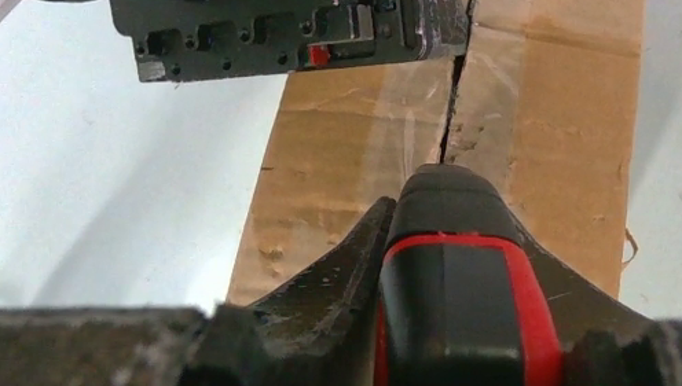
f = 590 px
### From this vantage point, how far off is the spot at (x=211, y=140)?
about 46.8 cm

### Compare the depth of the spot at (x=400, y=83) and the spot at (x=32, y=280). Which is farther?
the spot at (x=32, y=280)

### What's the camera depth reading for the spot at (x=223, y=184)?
about 45.6 cm

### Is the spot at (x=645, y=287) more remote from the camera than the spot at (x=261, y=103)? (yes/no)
no

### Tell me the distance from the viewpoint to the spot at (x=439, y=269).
about 8.3 cm

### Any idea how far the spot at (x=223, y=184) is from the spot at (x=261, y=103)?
about 6.9 cm

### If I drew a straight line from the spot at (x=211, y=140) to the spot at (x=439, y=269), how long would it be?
about 40.4 cm

